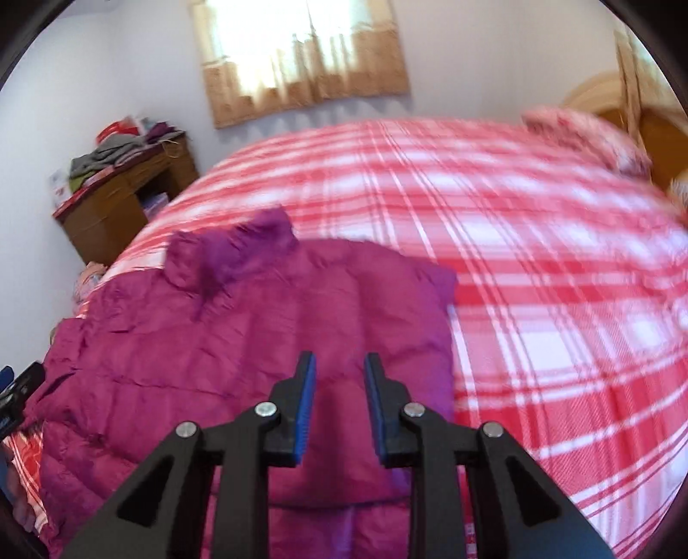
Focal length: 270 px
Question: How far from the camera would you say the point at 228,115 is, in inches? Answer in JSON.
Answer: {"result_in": 62.8}

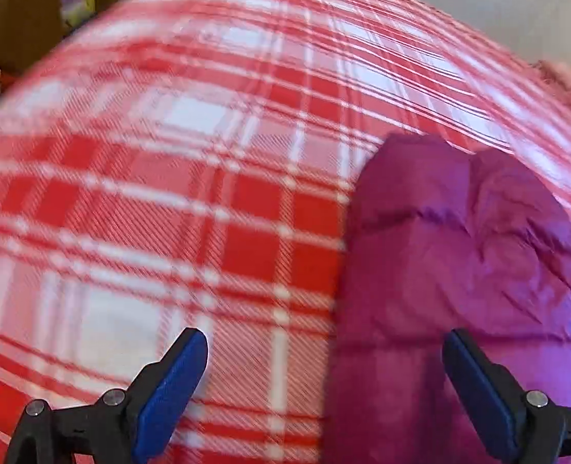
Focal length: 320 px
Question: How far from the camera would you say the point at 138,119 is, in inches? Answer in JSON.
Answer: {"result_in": 8.2}

